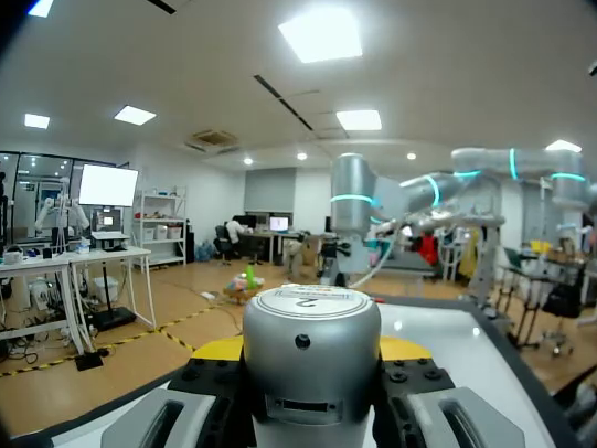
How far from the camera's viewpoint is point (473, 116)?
89.01 inches

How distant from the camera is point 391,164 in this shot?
4816mm

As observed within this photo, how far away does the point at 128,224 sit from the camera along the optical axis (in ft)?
12.785

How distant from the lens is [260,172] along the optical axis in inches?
224.11

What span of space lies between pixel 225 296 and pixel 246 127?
2729 mm

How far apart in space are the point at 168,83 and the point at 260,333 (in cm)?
315.4

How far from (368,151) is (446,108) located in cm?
204.5

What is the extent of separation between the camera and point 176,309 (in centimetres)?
226.0

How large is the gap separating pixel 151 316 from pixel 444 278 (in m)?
5.168

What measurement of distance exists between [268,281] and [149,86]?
3442 mm

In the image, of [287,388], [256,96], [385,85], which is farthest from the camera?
[256,96]

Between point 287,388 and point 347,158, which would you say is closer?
point 287,388

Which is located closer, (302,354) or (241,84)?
(302,354)

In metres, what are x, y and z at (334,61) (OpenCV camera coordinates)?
(0.329, -1.644, 1.916)

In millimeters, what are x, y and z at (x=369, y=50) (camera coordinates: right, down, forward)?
(613, -1636, 1662)

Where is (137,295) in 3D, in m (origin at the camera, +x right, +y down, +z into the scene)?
(-2.147, 0.890, 2.448)

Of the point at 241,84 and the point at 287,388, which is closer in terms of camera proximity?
the point at 287,388

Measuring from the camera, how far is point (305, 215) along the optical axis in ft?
17.518

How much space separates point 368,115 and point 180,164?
13.174ft

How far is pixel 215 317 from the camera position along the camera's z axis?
2.234 meters

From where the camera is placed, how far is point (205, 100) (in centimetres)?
271.5

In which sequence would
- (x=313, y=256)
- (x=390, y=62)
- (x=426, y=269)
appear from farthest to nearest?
(x=313, y=256)
(x=390, y=62)
(x=426, y=269)

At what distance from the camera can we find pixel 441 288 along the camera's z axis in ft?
11.326
